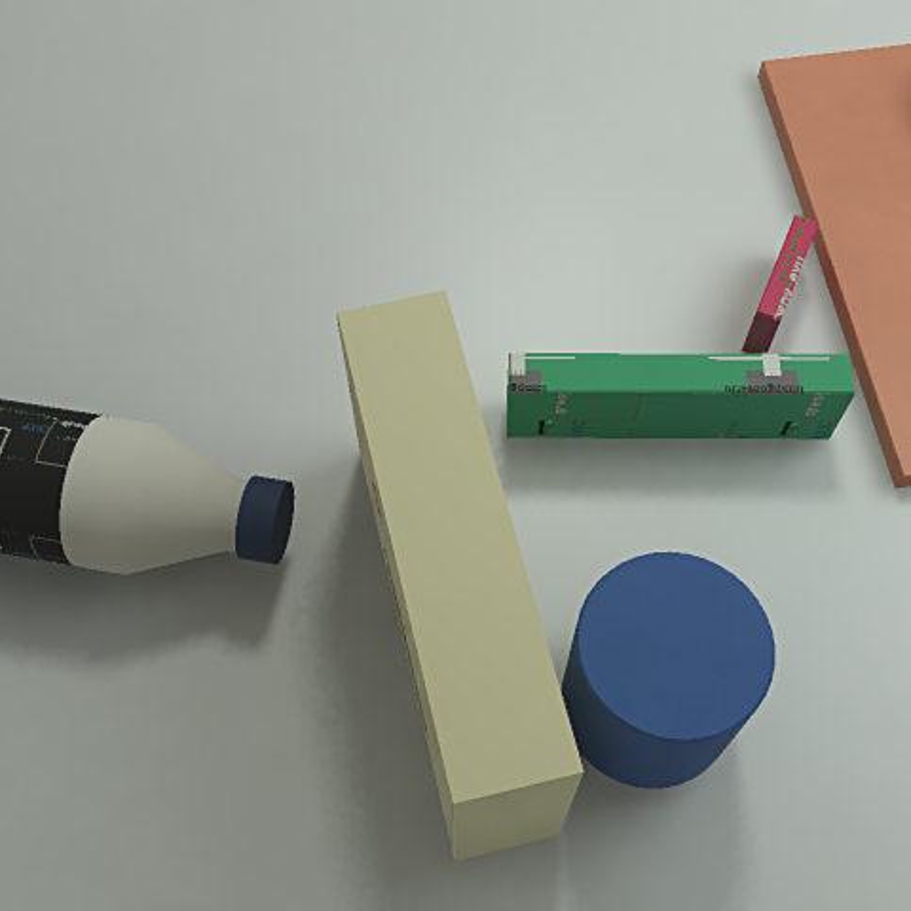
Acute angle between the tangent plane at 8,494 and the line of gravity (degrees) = 56 deg
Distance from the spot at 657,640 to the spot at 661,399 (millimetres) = 110 millimetres
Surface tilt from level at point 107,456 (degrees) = 6 deg
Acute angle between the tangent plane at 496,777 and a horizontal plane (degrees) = 0 deg
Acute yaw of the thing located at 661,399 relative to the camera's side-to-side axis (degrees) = 1 deg
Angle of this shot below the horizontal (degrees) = 63 deg
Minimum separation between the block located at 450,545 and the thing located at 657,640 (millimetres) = 12 millimetres
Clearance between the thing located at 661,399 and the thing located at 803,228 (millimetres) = 19 millimetres
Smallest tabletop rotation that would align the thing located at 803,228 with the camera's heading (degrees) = 25 deg
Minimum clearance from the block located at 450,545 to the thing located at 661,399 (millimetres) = 21 millimetres
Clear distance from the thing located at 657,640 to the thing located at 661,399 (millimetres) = 74 millimetres
